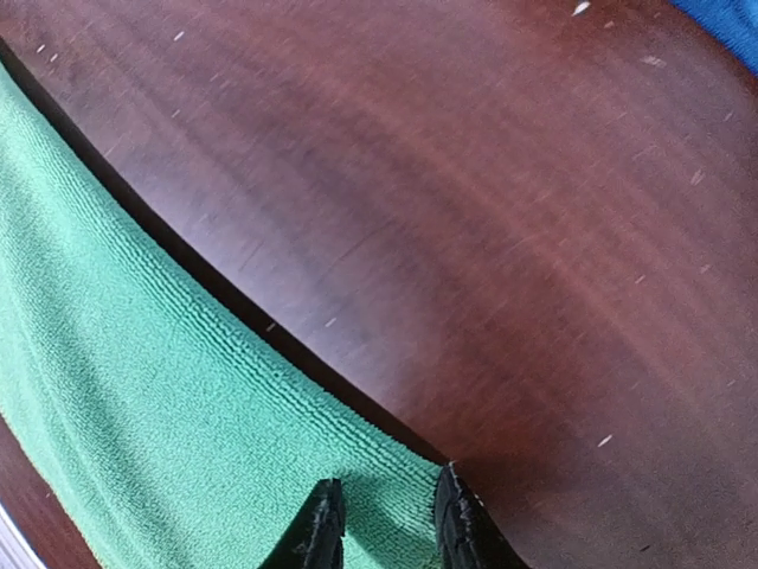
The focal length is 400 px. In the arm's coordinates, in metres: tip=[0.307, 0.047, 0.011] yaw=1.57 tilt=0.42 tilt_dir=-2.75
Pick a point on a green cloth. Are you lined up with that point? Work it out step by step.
Green cloth: pixel (178, 438)
Going straight down, the gripper lands at: (391, 496)
Gap right in the picture ≈ -0.066 m
Gap up in the picture ≈ 0.008 m
Picture right, in the arm's axes = (cos(yaw), sin(yaw)) = (cos(1.57), sin(1.57)) = (0.001, 1.000)
Picture up, in the arm's axes = (-sin(yaw), cos(yaw)) = (-1.000, 0.001)
Move = gap right * picture right + gap up * picture up = -0.066 * (0.001, 1.000) + 0.008 * (-1.000, 0.001) = (-0.008, -0.066) m
Target = tip + move = (0.307, 0.047) + (-0.008, -0.066) = (0.299, -0.019) m
Distance to move = sqrt((-0.008)^2 + (-0.066)^2) = 0.066 m
Lined up (within 0.02 m)? 0.066 >= 0.02, so no
